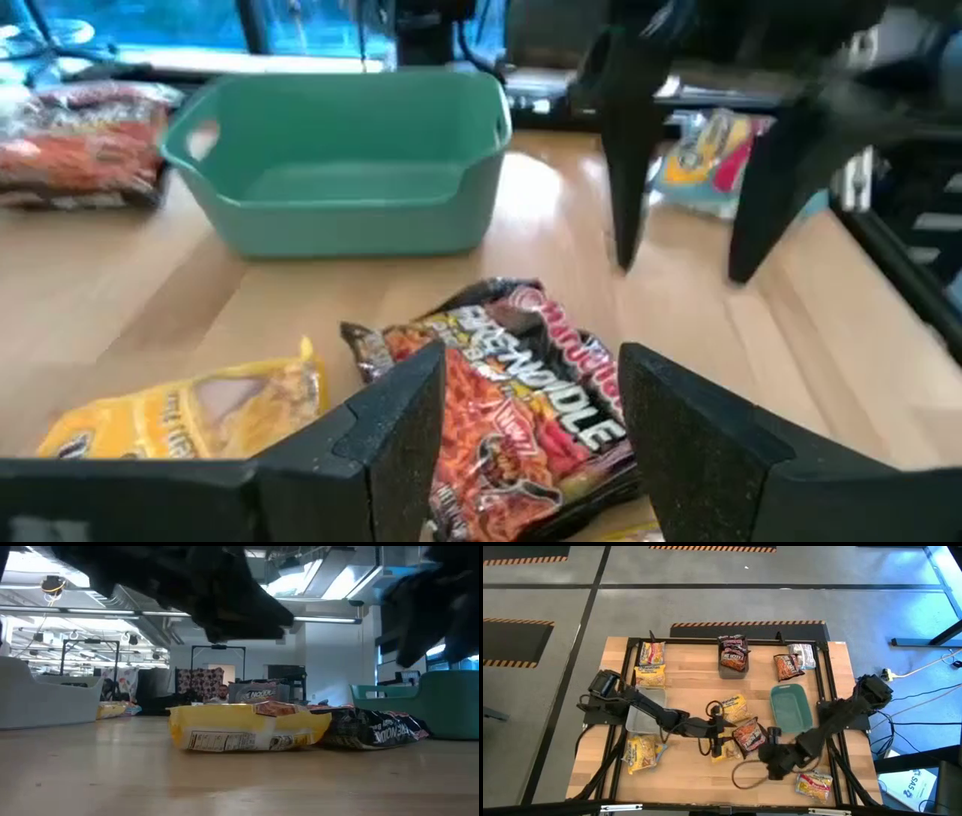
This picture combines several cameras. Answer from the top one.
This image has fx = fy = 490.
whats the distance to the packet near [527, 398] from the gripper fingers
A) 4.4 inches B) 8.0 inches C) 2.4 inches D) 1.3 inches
A)
